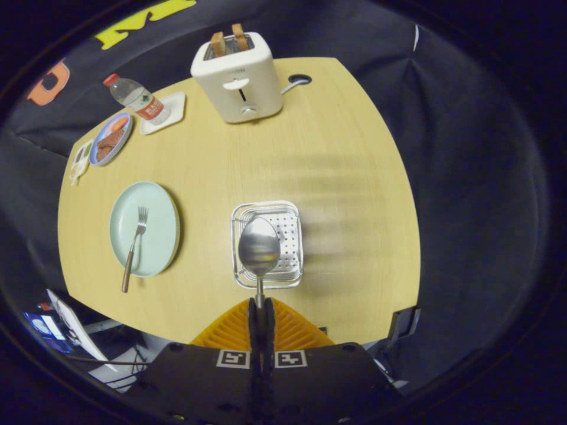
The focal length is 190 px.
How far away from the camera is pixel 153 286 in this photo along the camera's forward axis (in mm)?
287

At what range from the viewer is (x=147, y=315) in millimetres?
276

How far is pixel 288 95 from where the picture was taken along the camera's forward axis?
35.0cm

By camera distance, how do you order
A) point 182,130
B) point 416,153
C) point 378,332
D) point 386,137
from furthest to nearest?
1. point 416,153
2. point 182,130
3. point 386,137
4. point 378,332

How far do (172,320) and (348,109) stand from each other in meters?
0.630

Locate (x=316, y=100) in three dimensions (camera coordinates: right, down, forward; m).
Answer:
(0.079, -0.285, 0.346)

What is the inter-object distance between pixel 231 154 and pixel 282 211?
0.155m

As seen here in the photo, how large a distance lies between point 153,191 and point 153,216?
0.190ft

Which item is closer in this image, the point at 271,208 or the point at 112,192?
the point at 271,208

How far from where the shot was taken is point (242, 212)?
0.306m

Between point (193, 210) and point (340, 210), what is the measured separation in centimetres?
25.2

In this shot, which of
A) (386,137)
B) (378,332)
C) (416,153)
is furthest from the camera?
(416,153)

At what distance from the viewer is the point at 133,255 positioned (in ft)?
0.918

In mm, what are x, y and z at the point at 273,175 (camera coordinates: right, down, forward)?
(-17, -72, 318)

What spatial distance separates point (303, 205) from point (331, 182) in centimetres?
6.7

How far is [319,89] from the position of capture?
1.152 feet

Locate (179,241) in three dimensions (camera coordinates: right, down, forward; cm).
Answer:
(-18.6, 6.0, 30.1)

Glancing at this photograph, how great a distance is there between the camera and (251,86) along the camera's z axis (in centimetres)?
22.5

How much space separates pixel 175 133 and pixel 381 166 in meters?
0.446

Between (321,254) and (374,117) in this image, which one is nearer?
(321,254)

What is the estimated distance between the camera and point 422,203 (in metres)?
0.374

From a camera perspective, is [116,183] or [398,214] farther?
[116,183]

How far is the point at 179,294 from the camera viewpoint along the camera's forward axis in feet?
0.929
